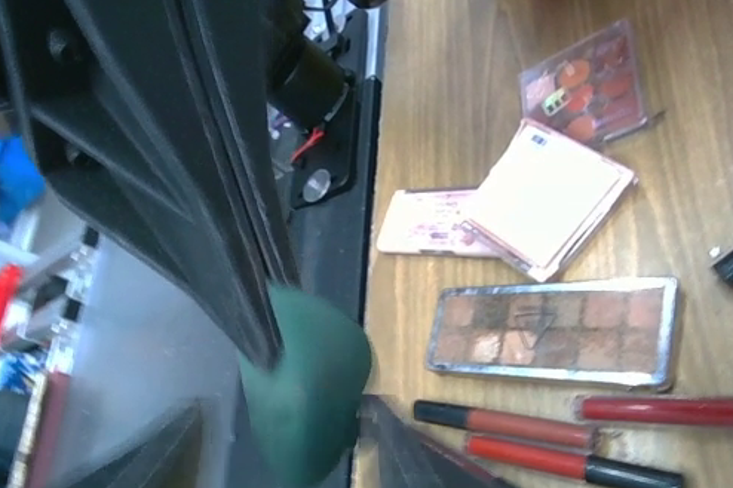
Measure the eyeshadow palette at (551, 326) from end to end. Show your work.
Physical size ≈ 12.9 cm
Edge pixels: (434, 319), (674, 334)
Apparent size = √((674 − 434)² + (334 − 319)²) = 240 px
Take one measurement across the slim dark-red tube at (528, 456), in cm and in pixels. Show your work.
Physical size ≈ 6.2 cm
Edge pixels: (466, 444), (585, 468)
Apparent size = √((585 − 466)² + (468 − 444)²) = 121 px
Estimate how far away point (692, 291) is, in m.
0.262
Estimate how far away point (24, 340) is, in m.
0.899
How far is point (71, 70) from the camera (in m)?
0.129
